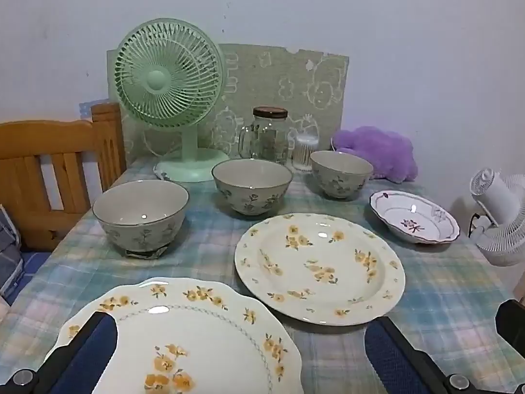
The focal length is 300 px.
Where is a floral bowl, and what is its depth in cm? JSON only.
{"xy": [254, 176], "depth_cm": 50.6}
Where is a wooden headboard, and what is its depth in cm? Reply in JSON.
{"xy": [1, 156], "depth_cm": 70.5}
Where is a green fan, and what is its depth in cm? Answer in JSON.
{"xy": [165, 73], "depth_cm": 43.6}
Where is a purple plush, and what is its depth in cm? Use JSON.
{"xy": [388, 152], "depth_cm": 62.2}
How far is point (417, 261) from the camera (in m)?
0.39
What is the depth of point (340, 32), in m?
0.56
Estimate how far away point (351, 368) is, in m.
0.25
